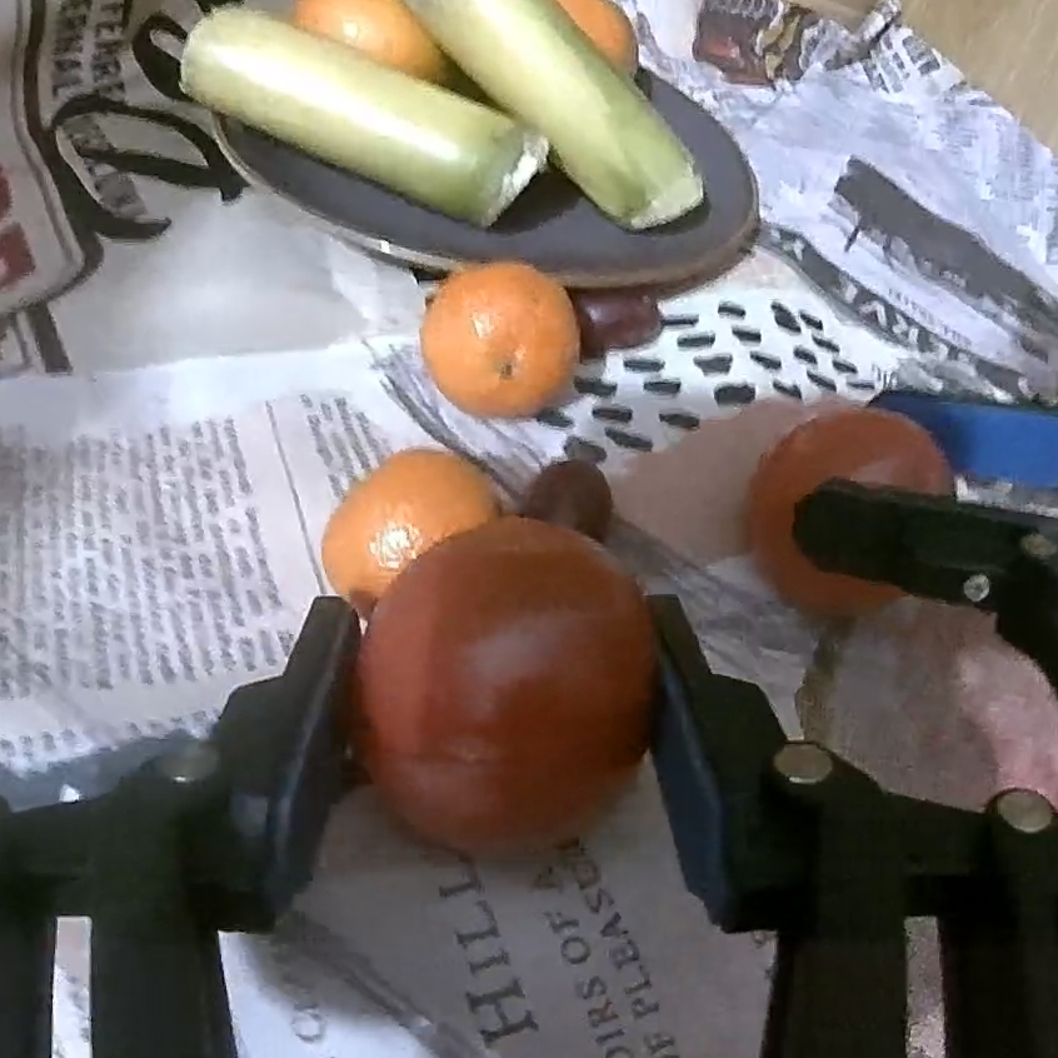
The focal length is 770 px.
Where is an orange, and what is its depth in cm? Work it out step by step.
Pixel: (502, 344)
Endpoints: (420, 339), (579, 339)
Apparent span = 579 - 420 = 159 px
Real span ≈ 3.6 cm
Distance = focal length × real span / apparent span = 770 × 3.6 / 159 = 17.4 cm
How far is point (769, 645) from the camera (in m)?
0.156
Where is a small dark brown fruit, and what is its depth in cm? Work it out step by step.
Pixel: (572, 497)
Endpoints: (532, 481), (613, 508)
Apparent span = √((613 - 532)² + (508 - 481)²) = 85 px
Real span ≈ 1.8 cm
Distance = focal length × real span / apparent span = 770 × 1.8 / 85 = 16.3 cm
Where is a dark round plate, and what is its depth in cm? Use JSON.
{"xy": [550, 231], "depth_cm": 23.9}
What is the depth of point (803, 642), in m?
0.157
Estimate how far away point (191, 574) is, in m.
0.142
